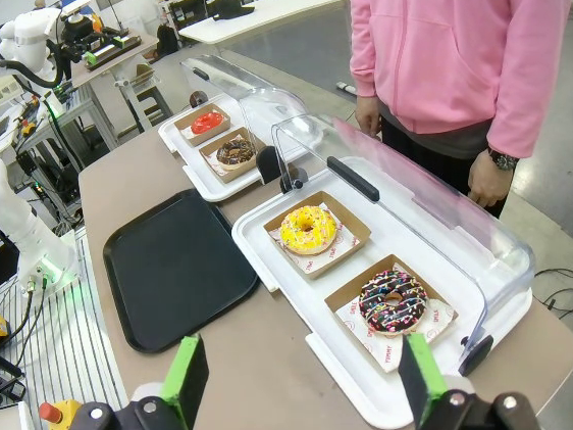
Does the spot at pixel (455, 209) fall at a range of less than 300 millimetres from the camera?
No
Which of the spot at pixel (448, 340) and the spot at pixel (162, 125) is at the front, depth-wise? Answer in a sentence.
In the comparison between the spot at pixel (448, 340) and the spot at pixel (162, 125), the closer to the camera is the spot at pixel (448, 340).
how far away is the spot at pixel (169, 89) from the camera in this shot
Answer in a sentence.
Measured from the camera, the spot at pixel (169, 89) is 3287 millimetres away.
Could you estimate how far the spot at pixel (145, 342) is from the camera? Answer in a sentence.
From the viewpoint of this photo, the spot at pixel (145, 342) is 566 millimetres away.
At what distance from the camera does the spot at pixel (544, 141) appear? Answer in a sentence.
The spot at pixel (544, 141) appears at a camera distance of 1774 millimetres.
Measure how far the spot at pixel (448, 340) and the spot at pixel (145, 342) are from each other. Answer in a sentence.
The spot at pixel (448, 340) and the spot at pixel (145, 342) sit about 476 millimetres from each other.
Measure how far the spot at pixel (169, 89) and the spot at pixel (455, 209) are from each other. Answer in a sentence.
The 3D distance between the spot at pixel (169, 89) and the spot at pixel (455, 209) comes to 3391 millimetres.
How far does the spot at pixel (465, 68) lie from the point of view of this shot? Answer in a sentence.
Looking through the camera, the spot at pixel (465, 68) is about 517 millimetres away.
